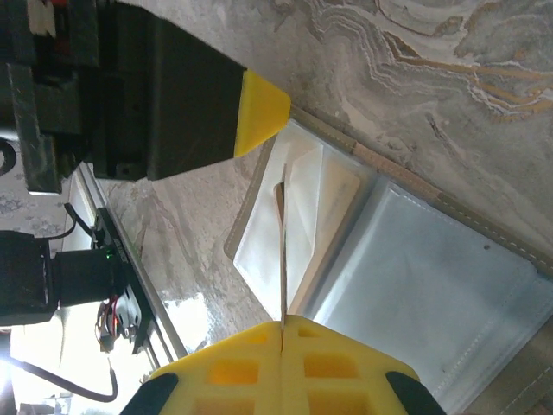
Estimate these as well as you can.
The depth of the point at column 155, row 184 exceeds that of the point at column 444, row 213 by 0.21m.
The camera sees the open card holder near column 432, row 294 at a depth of 0.12m.
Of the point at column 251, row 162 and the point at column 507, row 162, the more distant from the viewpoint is the point at column 251, row 162.
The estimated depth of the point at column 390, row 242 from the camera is 0.14m.
